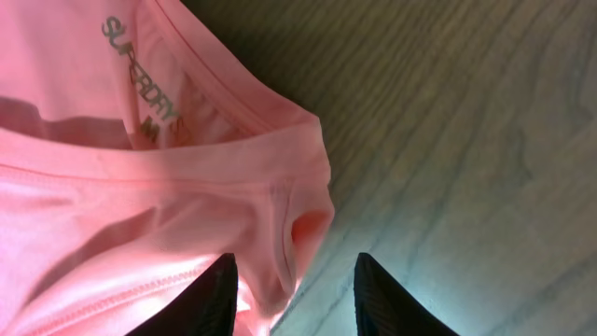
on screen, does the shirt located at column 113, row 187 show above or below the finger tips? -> above
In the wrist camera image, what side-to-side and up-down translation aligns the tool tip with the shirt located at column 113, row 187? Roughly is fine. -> left: 77 millimetres, then up: 11 millimetres
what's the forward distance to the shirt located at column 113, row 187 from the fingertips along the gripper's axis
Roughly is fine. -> approx. 39 millimetres
